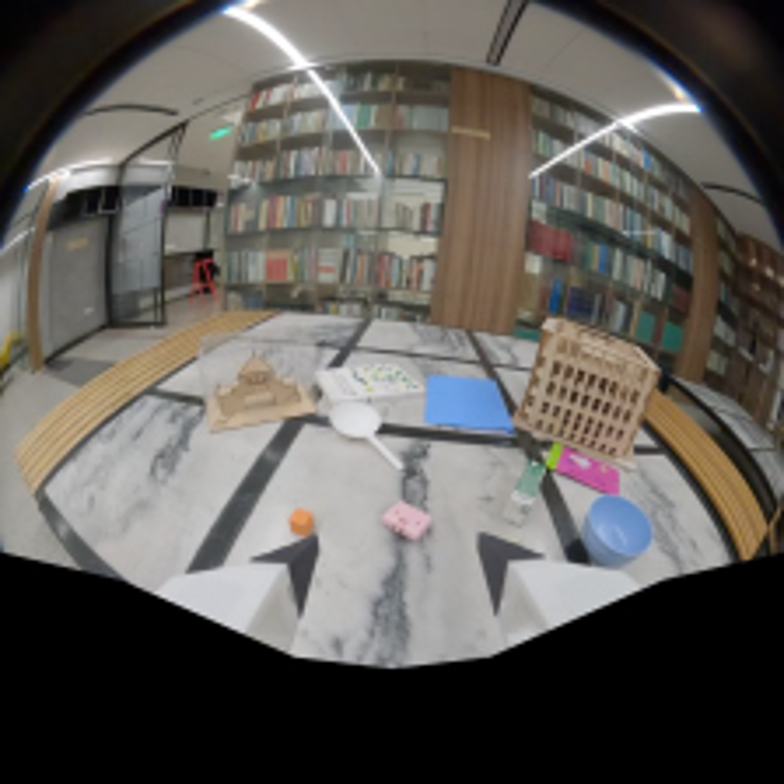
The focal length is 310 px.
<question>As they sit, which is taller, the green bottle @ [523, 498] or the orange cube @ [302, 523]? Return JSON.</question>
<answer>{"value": "green bottle"}</answer>
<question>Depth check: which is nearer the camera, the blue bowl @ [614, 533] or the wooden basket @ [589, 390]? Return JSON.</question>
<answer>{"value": "blue bowl"}</answer>
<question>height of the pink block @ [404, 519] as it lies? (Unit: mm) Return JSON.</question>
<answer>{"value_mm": 24}</answer>
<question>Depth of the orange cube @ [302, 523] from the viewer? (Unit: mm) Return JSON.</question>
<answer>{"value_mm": 405}</answer>
